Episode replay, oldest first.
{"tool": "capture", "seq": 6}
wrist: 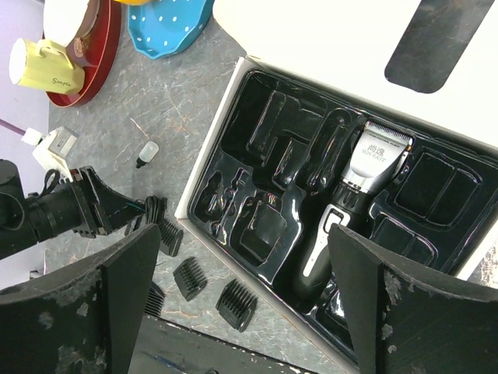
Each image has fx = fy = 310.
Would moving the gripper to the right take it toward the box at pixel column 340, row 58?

yes

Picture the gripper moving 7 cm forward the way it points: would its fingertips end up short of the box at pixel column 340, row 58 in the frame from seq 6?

yes

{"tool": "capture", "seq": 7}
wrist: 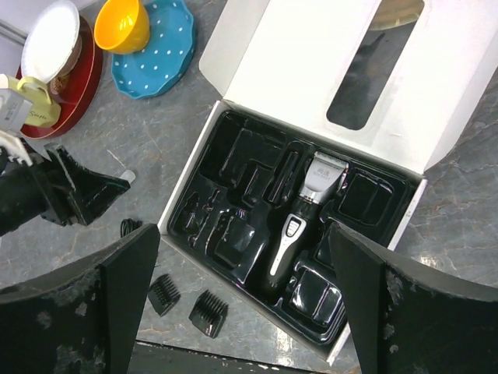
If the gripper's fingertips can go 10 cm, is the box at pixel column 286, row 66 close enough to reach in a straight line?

no

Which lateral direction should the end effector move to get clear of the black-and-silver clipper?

left

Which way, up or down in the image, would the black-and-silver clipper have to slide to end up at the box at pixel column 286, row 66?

up

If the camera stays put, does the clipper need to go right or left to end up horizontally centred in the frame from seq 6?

left

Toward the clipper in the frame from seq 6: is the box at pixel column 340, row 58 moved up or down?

down

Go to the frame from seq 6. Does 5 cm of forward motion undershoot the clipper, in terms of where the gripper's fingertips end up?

yes

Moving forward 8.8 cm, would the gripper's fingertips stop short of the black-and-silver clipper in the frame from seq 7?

yes

